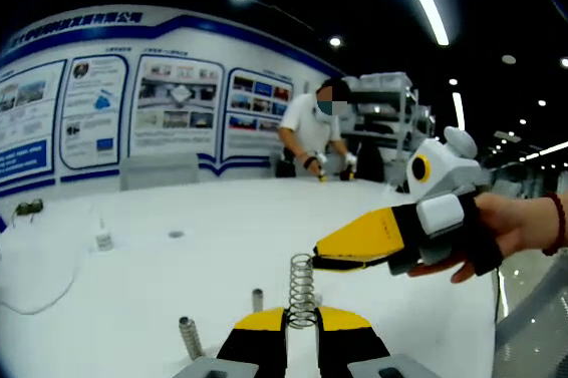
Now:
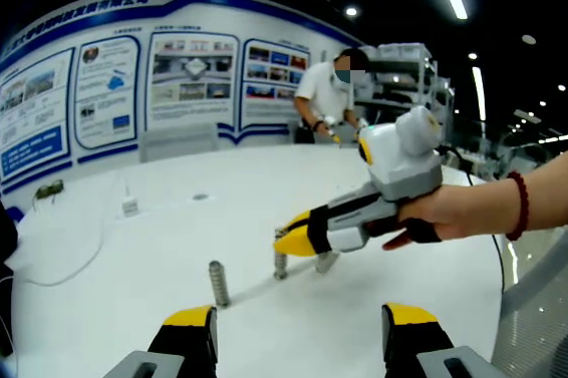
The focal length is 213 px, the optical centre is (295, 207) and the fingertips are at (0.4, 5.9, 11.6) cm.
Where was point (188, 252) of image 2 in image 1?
[160, 297]
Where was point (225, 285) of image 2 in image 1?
[197, 340]
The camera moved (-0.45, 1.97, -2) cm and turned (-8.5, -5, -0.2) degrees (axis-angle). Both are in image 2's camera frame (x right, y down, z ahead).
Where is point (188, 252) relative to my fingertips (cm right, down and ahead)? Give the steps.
Match in image 1: (160, 297)
Lens distortion: too large to triangulate
Depth ≈ 28.4 cm
Right of the camera ≈ -16.0 cm
Down from the camera ≈ 6.7 cm
From the fingertips = (right, down, depth) - fingertips = (-16.0, 6.7, 28.4) - (0.4, 5.9, 11.6) = (-16.4, 0.8, 16.8) cm
Between the fingers? no
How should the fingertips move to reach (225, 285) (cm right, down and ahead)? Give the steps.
Match in image 1: (197, 340)
Lens distortion: too large to triangulate
Depth ≈ 20.1 cm
Right of the camera ≈ -7.3 cm
Down from the camera ≈ 8.0 cm
From the fingertips = (right, down, depth) - fingertips = (-7.3, 8.0, 20.1) - (0.4, 5.9, 11.6) = (-7.7, 2.1, 8.5) cm
Between the fingers? no
